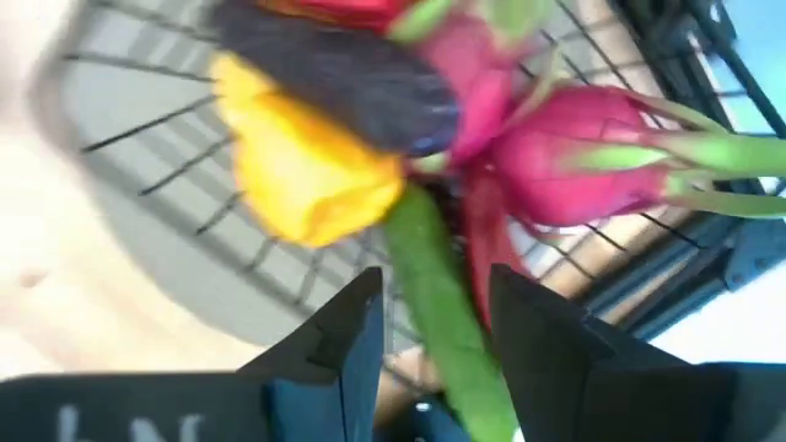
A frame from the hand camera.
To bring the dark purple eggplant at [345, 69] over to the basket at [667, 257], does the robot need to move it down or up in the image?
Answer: down
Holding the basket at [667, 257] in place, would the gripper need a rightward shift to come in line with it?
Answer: yes
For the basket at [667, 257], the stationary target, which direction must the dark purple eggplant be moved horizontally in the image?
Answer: right
